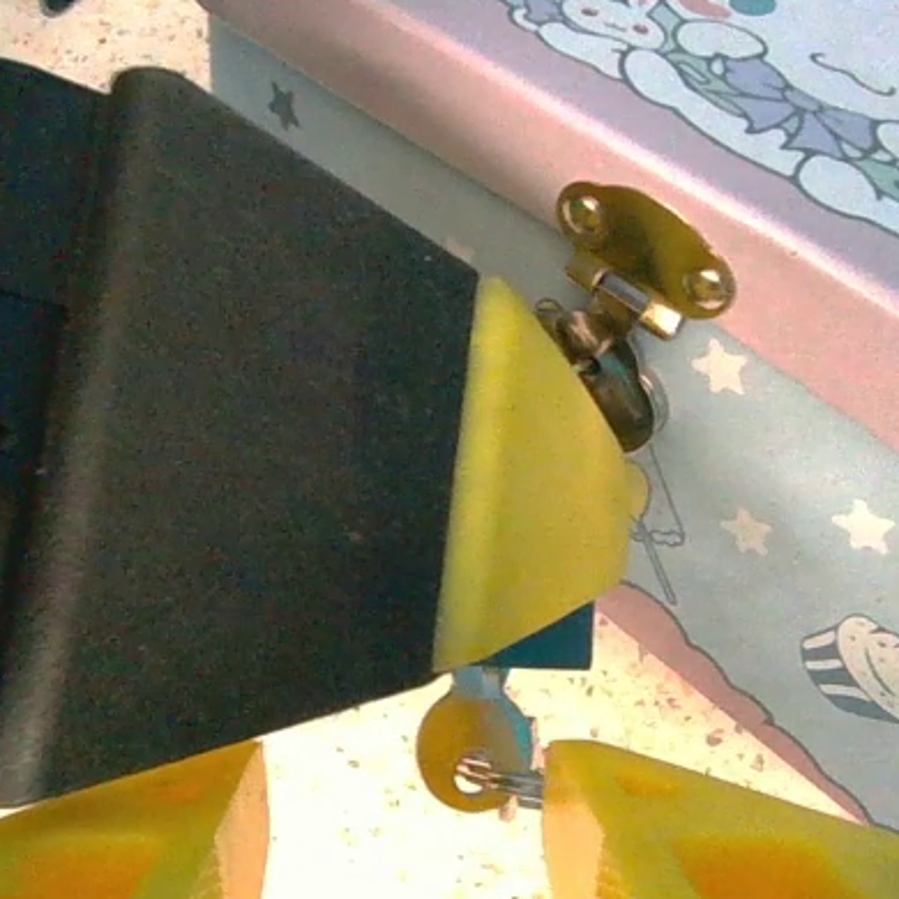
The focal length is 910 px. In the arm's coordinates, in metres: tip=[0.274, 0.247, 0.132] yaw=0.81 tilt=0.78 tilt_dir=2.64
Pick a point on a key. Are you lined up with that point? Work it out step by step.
Key: pixel (462, 754)
Spot straight below the gripper: (435, 776)
Error right in the image ≈ 0.004 m
Error up in the image ≈ 0.002 m
Image right, in the arm's axes = (cos(yaw), sin(yaw)) = (cos(0.81), sin(0.81)) = (0.689, 0.724)
Image up, in the arm's axes = (-sin(yaw), cos(yaw)) = (-0.724, 0.689)
Move = error right × image right + error up × image up = 0.004 × (0.689, 0.724) + 0.002 × (-0.724, 0.689) = (0.001, 0.004) m
New position = tip + move = (0.274, 0.247) + (0.001, 0.004) = (0.275, 0.251) m
Length of the move = √(0.001² + 0.004²) = 0.004 m
Lined up (within 0.02 m)? 0.004 < 0.02, so yes
